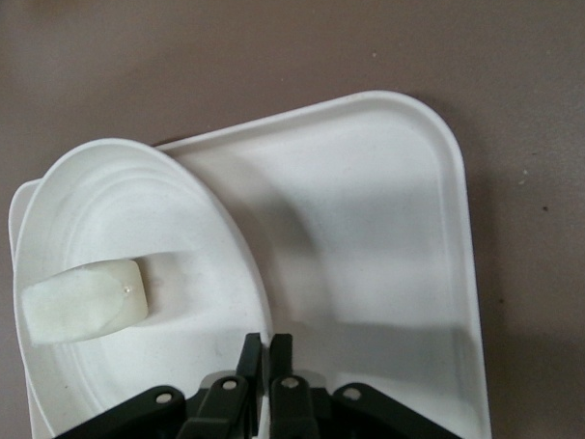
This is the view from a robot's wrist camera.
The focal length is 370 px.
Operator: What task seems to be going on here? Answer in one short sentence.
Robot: A gripper seems to be handling a round white plate over a white tray.
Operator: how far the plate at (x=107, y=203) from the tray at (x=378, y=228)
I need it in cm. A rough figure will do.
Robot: 16
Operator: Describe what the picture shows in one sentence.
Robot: A black gripper is at the edge of a round white plate holding a pale, chunky object, with a white rectangular tray beneath it on a brown surface.
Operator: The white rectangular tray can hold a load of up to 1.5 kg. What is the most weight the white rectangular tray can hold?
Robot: Up to 1.5 kg
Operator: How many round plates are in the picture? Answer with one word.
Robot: One
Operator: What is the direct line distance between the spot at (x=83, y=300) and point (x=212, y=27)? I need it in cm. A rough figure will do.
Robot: 15
